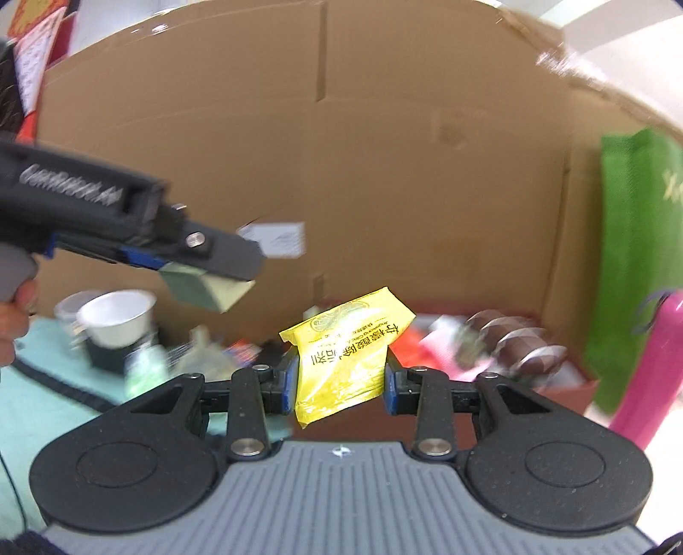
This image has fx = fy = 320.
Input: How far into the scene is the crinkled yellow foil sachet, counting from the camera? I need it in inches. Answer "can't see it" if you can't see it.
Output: 5.0 inches, roughly.
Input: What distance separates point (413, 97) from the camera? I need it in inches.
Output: Approximately 12.0 inches.
